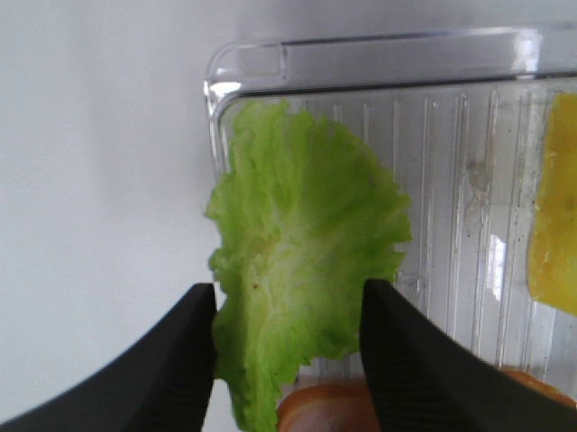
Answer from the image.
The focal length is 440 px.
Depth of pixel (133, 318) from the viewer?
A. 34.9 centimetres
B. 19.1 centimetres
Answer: B. 19.1 centimetres
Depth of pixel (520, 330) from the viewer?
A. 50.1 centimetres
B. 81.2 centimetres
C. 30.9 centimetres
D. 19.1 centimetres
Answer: D. 19.1 centimetres
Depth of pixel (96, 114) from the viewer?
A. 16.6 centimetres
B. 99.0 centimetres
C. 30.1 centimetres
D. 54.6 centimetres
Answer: A. 16.6 centimetres
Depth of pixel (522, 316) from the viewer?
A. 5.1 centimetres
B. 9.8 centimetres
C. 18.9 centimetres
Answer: C. 18.9 centimetres
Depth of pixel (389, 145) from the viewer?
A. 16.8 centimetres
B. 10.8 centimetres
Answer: A. 16.8 centimetres
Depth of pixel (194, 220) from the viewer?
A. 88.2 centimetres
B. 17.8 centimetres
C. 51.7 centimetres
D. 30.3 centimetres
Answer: B. 17.8 centimetres
